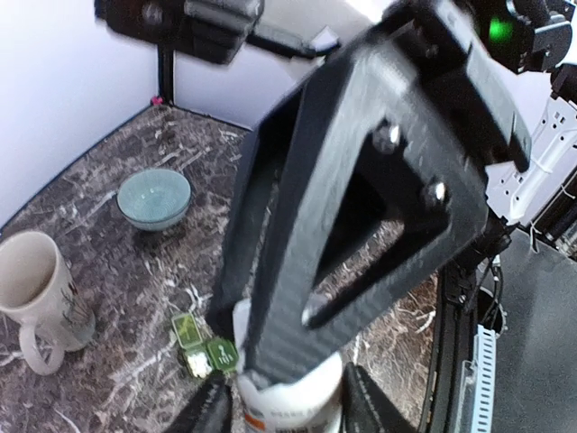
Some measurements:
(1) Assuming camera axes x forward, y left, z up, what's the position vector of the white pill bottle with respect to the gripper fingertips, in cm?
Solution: (-2.0, -0.4, 0.3)
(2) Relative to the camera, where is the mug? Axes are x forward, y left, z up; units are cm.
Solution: (21.0, 21.2, -7.3)
